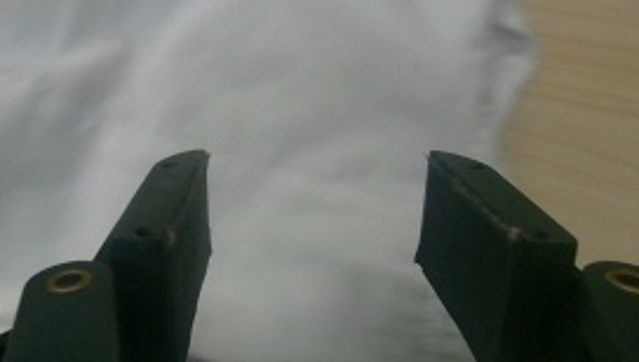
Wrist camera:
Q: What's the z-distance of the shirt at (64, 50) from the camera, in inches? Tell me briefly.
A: The depth of the shirt at (64, 50) is 7.8 inches.
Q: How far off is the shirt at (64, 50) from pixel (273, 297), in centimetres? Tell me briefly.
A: As the crow flies, pixel (273, 297) to the shirt at (64, 50) is 13.3 centimetres.
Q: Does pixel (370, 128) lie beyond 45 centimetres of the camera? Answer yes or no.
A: no
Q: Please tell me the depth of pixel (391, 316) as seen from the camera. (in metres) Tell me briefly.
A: From the lens, pixel (391, 316) is about 0.154 metres away.
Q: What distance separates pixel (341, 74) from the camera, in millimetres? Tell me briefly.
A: Measured from the camera, pixel (341, 74) is 195 millimetres away.
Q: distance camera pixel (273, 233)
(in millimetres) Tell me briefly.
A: Relative to the camera, pixel (273, 233) sits at a depth of 165 millimetres.
